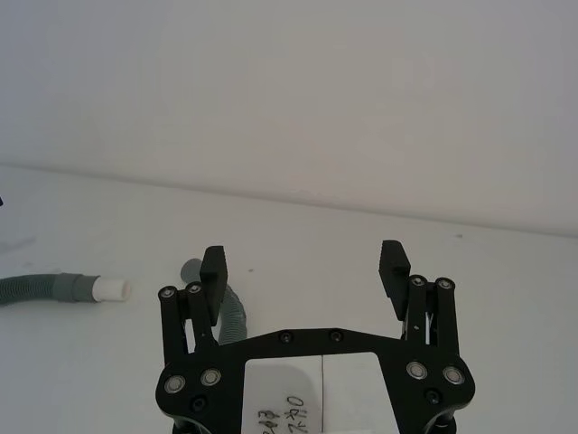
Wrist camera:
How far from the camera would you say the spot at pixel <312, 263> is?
41.5 centimeters
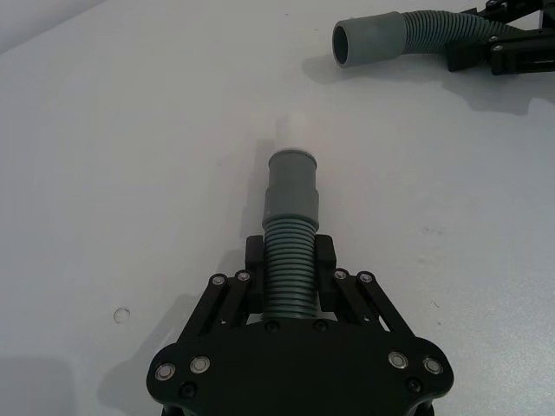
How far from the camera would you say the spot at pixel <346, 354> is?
10.3 centimeters
